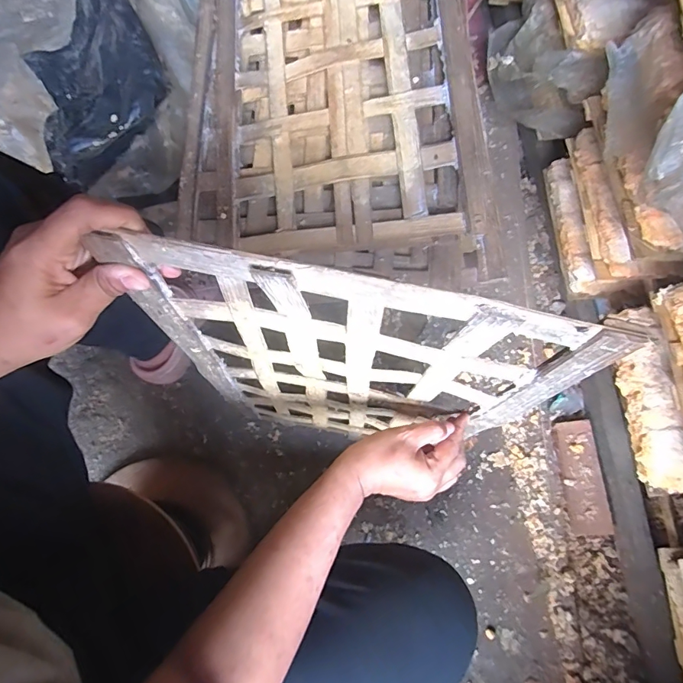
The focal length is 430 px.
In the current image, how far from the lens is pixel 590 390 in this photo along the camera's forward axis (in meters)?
0.74

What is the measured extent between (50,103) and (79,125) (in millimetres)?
185

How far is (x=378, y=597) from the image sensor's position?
44.4 cm

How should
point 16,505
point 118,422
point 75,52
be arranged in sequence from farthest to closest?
point 75,52
point 118,422
point 16,505

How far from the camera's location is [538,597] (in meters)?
0.66

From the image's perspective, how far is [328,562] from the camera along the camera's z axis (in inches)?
14.90

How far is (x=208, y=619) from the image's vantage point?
344 mm

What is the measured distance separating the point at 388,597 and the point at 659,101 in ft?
1.92

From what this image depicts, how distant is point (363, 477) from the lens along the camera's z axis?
412mm

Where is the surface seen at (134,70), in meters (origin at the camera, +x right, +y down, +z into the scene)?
(-0.377, -0.494, 0.786)

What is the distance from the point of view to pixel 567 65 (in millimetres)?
581

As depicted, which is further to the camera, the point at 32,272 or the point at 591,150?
the point at 591,150

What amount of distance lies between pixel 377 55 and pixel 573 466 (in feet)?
2.21

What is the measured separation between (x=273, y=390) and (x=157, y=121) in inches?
23.63

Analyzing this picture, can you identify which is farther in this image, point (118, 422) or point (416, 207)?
point (118, 422)

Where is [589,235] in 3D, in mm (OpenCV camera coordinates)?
(343, -146, 597)

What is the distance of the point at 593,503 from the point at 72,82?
50.52 inches

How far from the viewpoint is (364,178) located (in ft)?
1.76

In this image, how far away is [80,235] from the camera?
241mm

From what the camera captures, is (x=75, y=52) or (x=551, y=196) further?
(x=75, y=52)

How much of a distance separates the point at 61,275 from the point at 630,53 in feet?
1.96

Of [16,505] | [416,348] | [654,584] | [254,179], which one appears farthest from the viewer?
[654,584]

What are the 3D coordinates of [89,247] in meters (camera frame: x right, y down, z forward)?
(-0.150, -0.056, 0.255)
